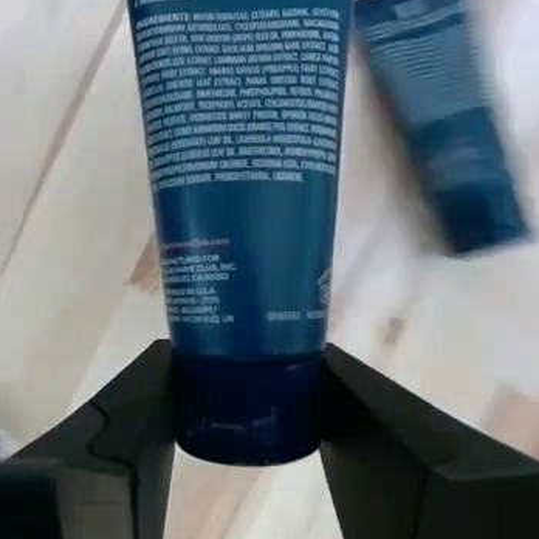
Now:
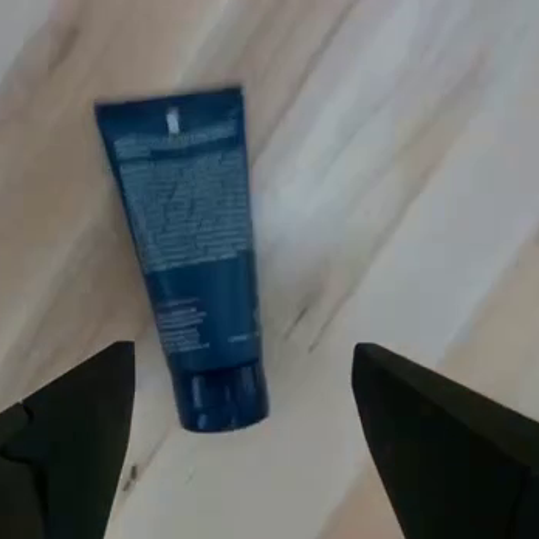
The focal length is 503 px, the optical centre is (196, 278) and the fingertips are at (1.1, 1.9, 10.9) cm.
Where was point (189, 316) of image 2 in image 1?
[464, 155]
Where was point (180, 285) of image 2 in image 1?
[447, 130]
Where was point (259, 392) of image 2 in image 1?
[516, 208]
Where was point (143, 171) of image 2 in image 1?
[389, 47]
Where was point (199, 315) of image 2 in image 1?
[472, 152]
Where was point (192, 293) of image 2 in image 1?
[462, 134]
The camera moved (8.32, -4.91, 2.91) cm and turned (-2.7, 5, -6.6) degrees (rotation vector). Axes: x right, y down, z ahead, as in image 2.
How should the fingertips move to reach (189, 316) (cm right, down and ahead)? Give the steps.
Match in image 1: (464, 155)
Lens distortion: small
With the camera's turn undone = (464, 155) rotated by (2.7, -5, 6.6) degrees = (426, 164)
Parallax in x = 426 - 189 = 237 px
Pixels from centre = 426 - 196 = 230 px
Depth = (focal length * move right - pixels from centre * move ahead) / parallax = (503 * 8.32 - 230 * 2.91) / 237 = (4184.96 - 669.3) / 237 = 3515.66 / 237 = 14.8 cm
Right of the camera = (x - centre x) * depth / focal length = (189 - 196) * 14.8 / 503 = -0.2 cm
Down from the camera = (y - centre y) * depth / focal length = (316 - 278) * 14.8 / 503 = 1.1 cm
Offset = (right, down, depth) - fingertips = (-0.2, 1.1, 14.8) - (1.1, 1.9, 10.9) = (-1.3, -0.8, 3.9) cm
Would closing now pinch that exact spot? no
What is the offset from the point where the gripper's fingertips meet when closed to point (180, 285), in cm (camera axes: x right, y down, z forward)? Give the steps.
Match in image 1: (447, 130)
Lens distortion: small
With the camera's turn undone = (447, 130) rotated by (2.7, -5, 6.6) degrees = (413, 137)
Parallax in x = 413 - 180 = 233 px
Pixels from centre = 413 - 196 = 217 px
Depth = (focal length * move right - pixels from centre * move ahead) / parallax = (503 * 8.32 - 217 * 2.91) / 233 = (4184.96 - 631.47) / 233 = 3553.49 / 233 = 15.3 cm
Right of the camera = (x - centre x) * depth / focal length = (180 - 196) * 15.3 / 503 = -0.5 cm
Down from the camera = (y - centre y) * depth / focal length = (285 - 278) * 15.3 / 503 = 0.2 cm
Offset = (right, down, depth) - fingertips = (-0.5, 0.2, 15.3) - (1.1, 1.9, 10.9) = (-1.6, -1.7, 4.4) cm
Would closing now pinch that exact spot? no
